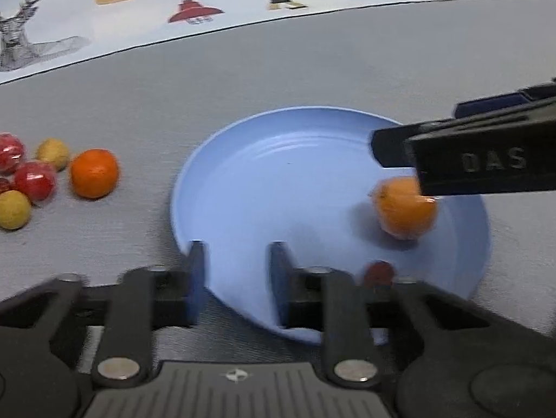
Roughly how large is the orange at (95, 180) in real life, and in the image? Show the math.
True span ≈ 3.5 cm
Opposite edges: (90, 149), (99, 198)
Apparent span = √((99 − 90)² + (198 − 149)²) = 50 px
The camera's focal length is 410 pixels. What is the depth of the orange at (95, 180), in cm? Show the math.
Distance = focal length × true span ÷ apparent span = 410 × 3.5 ÷ 50 = 28.7 cm
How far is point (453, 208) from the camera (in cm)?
24.5
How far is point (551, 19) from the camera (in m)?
0.616
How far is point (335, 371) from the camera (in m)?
0.062
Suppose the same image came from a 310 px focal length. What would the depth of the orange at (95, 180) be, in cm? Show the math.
Distance = focal length × true span ÷ apparent span = 310 × 3.5 ÷ 50 = 21.7 cm
